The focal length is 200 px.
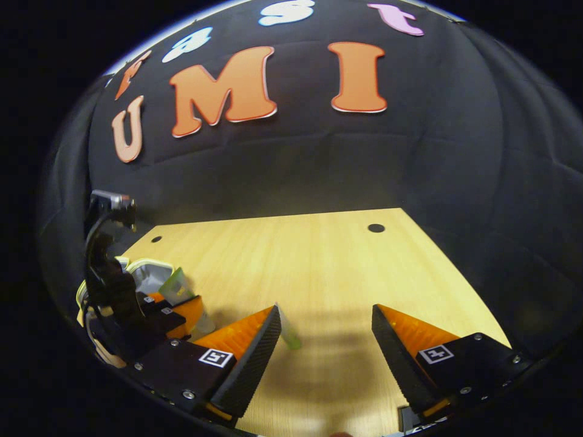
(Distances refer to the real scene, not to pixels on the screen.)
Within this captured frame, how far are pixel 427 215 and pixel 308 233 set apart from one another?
0.482m

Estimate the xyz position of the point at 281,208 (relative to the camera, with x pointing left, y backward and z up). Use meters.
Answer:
(0.037, -0.711, 0.041)

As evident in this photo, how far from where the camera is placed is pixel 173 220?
0.769 metres

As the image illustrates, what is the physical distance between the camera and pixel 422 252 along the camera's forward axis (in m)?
0.419

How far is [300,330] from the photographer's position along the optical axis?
0.958 feet

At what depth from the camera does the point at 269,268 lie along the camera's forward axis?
47.3 cm

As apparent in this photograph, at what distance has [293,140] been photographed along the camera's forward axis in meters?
0.557

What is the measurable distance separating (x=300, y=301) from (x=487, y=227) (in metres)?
0.752

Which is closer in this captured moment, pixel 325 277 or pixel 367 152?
pixel 325 277

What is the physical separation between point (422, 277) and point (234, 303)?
1.370ft

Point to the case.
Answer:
(149, 273)

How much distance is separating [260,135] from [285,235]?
36.1 cm

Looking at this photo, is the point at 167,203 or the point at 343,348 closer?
the point at 343,348

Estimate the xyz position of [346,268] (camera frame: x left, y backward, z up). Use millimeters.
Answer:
(-125, -428, -132)

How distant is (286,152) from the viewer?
1.909 feet

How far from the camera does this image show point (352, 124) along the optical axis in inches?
20.15

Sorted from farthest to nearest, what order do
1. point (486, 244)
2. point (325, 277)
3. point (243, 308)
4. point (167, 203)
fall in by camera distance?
point (167, 203)
point (486, 244)
point (325, 277)
point (243, 308)

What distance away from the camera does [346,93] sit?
0.452 m
